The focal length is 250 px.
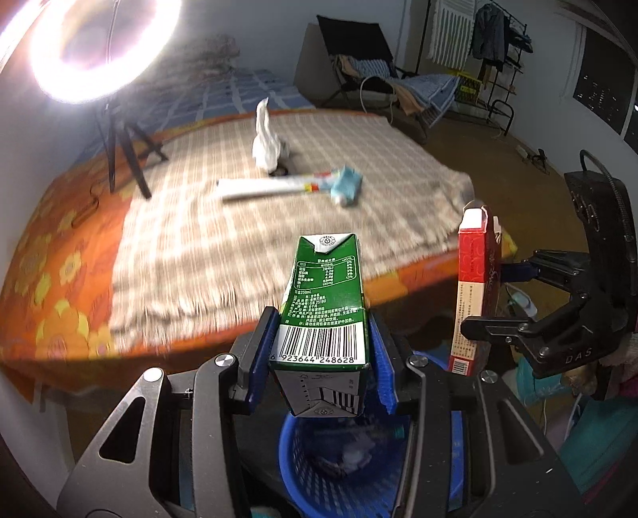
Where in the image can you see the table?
[80,319]

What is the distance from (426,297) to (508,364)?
1.257ft

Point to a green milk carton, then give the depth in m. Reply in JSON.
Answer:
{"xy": [325, 303], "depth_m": 0.117}

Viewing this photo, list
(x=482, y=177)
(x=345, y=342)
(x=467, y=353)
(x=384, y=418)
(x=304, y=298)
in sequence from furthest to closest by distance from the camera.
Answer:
(x=482, y=177), (x=384, y=418), (x=467, y=353), (x=304, y=298), (x=345, y=342)

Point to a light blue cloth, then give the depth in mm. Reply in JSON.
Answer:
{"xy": [347, 183], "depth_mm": 384}

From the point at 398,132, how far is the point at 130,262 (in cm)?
69.9

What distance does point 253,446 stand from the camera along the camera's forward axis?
0.377 m

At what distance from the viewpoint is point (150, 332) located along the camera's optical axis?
8.57 inches

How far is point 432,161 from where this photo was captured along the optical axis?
1.717ft

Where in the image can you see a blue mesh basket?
(351, 466)

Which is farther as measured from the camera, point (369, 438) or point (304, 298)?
point (369, 438)

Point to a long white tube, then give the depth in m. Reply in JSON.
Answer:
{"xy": [275, 187], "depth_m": 0.365}

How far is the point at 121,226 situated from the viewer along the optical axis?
0.312 meters

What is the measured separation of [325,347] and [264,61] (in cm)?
203.7

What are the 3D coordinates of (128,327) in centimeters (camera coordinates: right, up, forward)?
(-22.4, -8.9, 21.5)

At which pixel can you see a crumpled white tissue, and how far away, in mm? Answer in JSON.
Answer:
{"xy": [267, 140], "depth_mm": 344}

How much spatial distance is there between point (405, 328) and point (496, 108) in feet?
9.416

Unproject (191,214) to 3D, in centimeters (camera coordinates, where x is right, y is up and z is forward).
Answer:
(-19.1, 5.6, 32.9)

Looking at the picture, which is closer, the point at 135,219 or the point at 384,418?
the point at 135,219

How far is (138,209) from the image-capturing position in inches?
13.02

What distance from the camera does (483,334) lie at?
0.136 m

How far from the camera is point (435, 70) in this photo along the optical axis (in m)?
1.480

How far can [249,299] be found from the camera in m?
0.259
